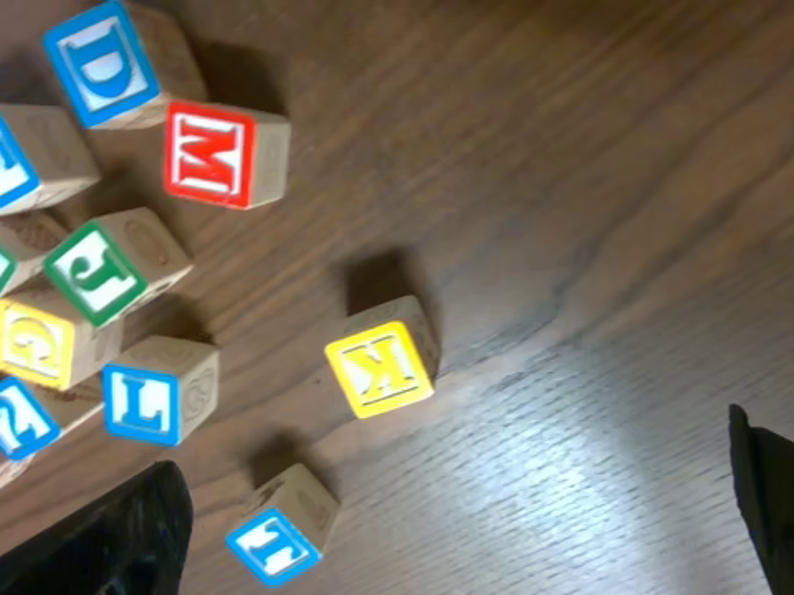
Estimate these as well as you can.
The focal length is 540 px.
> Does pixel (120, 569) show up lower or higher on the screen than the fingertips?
lower
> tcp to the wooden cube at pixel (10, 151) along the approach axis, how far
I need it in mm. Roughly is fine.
roughly 108 millimetres
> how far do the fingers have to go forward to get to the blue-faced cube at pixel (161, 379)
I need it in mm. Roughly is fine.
roughly 94 millimetres
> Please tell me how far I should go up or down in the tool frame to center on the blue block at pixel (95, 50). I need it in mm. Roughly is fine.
up by 72 millimetres
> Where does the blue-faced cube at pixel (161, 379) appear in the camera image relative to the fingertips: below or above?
above
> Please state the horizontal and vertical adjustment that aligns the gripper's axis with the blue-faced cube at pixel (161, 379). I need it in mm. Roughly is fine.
left by 105 millimetres, down by 39 millimetres
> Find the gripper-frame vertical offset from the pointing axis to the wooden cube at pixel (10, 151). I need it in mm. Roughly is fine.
up by 41 millimetres
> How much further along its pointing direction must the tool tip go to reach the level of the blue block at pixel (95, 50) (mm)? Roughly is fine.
roughly 109 millimetres
